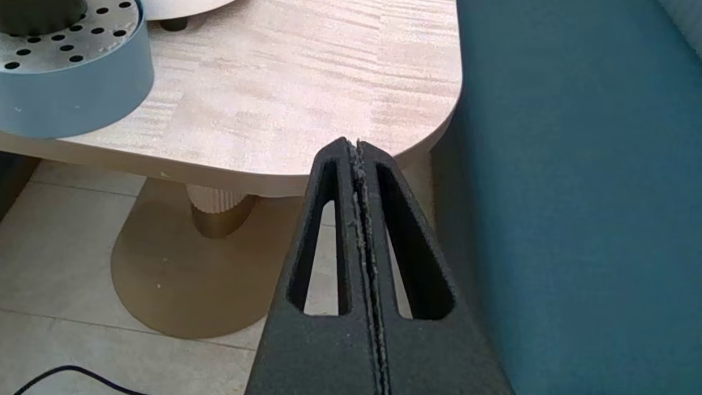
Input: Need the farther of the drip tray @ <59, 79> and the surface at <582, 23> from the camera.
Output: The surface at <582, 23>.
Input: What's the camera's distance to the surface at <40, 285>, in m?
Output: 0.952 metres.
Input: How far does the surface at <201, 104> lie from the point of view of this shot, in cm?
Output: 34.1 centimetres.
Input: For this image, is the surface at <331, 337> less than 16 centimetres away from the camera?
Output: Yes.
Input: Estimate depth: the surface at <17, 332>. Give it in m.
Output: 0.889 metres.
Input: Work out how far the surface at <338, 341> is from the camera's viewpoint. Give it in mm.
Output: 78 millimetres.
